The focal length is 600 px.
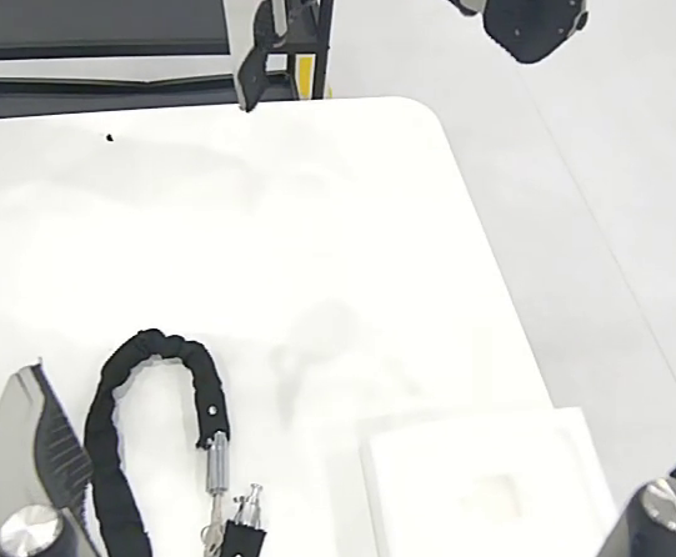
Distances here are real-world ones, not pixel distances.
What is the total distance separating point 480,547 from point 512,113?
4.987ft

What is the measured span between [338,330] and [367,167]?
21.8 centimetres

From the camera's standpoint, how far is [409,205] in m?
0.683

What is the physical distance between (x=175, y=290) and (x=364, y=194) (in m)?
0.234

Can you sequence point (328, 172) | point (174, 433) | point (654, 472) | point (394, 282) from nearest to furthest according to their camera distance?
point (174, 433), point (394, 282), point (328, 172), point (654, 472)

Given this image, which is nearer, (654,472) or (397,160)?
(397,160)

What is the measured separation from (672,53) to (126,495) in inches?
88.03

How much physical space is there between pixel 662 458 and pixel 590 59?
1.332 m

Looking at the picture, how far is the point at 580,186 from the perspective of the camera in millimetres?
1612

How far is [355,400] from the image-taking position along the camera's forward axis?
0.550 meters

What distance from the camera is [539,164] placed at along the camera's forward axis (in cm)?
164.6

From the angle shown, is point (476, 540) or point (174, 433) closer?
point (476, 540)

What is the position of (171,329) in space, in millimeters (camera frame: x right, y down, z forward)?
(-158, 48, 573)

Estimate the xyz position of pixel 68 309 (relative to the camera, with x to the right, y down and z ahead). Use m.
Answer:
(-0.255, 0.030, 0.575)

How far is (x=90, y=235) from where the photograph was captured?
62.2 centimetres

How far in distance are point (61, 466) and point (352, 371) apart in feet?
1.544

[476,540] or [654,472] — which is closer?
[476,540]

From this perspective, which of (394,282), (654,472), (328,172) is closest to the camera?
(394,282)

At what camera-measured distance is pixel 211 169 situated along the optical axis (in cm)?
68.4

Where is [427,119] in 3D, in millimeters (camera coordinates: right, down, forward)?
(110, -198, 761)

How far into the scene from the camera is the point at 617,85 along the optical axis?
1.876m

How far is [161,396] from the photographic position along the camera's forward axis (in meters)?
0.534

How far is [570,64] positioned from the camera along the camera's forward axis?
190.6 cm
